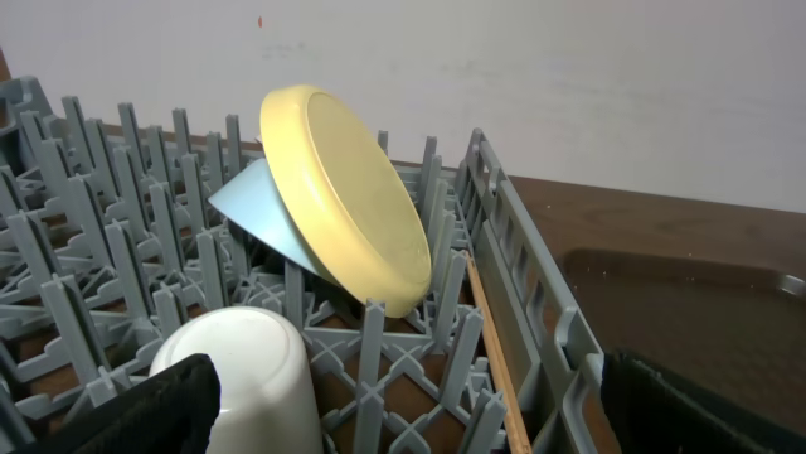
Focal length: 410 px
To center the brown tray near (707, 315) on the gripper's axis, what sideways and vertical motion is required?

You'd move 0.291 m right and 0.177 m down.

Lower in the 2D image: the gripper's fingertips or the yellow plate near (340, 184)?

In the 2D image, the gripper's fingertips appear lower than the yellow plate near (340, 184).

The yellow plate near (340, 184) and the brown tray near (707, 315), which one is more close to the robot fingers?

The yellow plate, it's closer.

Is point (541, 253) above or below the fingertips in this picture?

Point (541, 253) appears above the fingertips in the picture.

